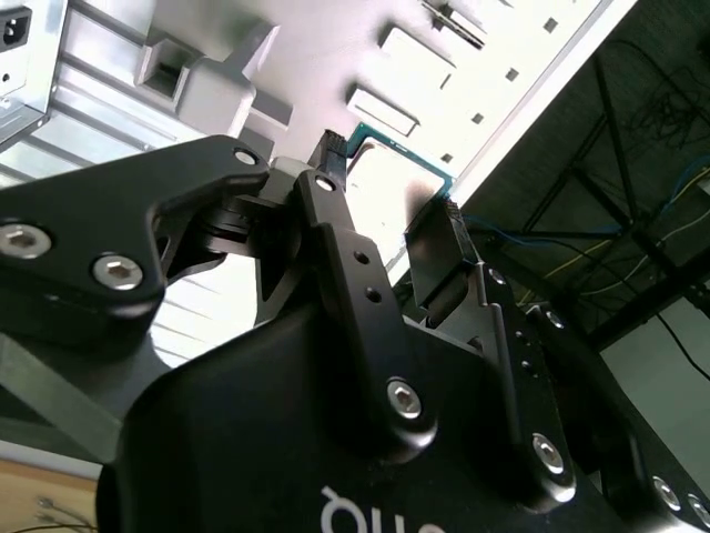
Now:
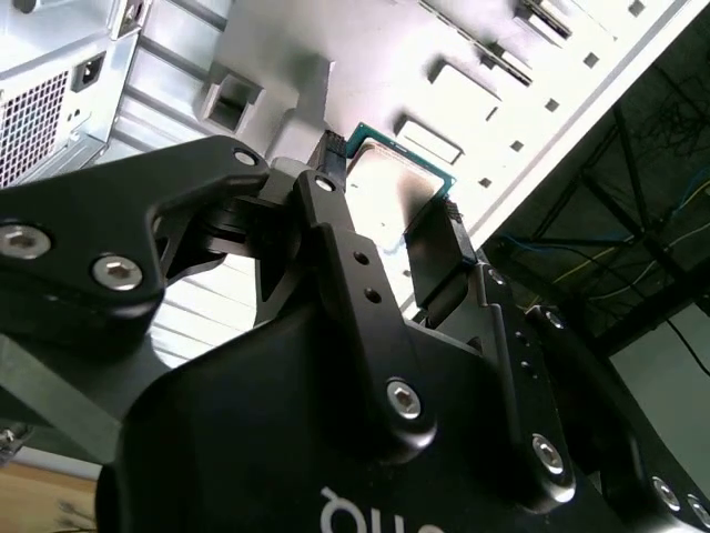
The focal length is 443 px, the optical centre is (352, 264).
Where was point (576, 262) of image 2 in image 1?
[568, 257]
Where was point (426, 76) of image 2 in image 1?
[376, 40]
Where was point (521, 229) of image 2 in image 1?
[511, 222]
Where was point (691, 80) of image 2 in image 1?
[682, 70]
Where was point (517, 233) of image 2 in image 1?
[506, 226]
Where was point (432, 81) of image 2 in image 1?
[381, 45]
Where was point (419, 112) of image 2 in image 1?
[372, 81]
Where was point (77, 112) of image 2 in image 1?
[5, 77]
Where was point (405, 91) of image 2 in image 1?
[356, 58]
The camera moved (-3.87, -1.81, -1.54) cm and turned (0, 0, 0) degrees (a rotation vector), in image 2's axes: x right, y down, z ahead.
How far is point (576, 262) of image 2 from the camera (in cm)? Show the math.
Same point in image 1: (568, 257)
Lens distortion: small
Without the rotation = (568, 257) rotated by (0, 0, 0) degrees = (568, 257)
Shift in x = 568 - 576 = -8 px, too small to triangulate
Depth ≈ 147.9 cm
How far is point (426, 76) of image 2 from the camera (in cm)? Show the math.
Same point in image 1: (376, 40)
Lens distortion: small
Without the rotation = (376, 40) rotated by (0, 0, 0) degrees = (376, 40)
Shift in x = 376 - 426 = -50 px
Pixels from centre = 376 - 352 = 24 px
Depth = (focal length · move right - pixels from centre · move ahead) / shift = (443 · (-3.87) - 24 · (-1.54)) / (-50) = (-1714.41 - (-36.96)) / (-50) = -1677.45 / (-50) = 33.5 cm
